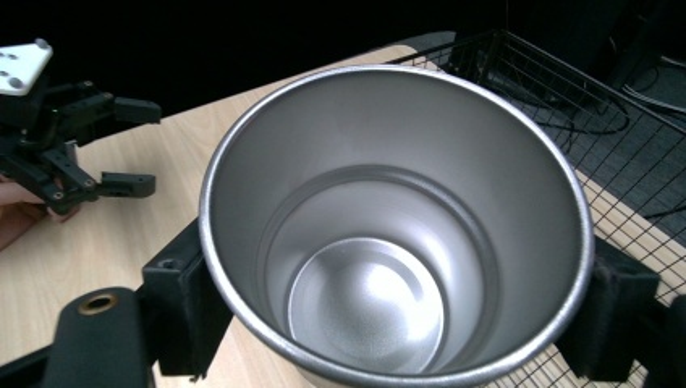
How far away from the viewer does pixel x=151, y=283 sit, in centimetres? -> approximately 6.3 cm
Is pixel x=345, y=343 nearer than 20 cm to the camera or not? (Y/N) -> Y
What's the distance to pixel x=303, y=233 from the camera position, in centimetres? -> approximately 11.4 cm
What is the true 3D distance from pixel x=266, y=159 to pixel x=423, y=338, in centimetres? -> approximately 7.0 cm
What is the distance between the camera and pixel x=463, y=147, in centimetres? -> approximately 9.6 cm
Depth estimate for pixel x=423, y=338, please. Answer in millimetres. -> approximately 105 mm
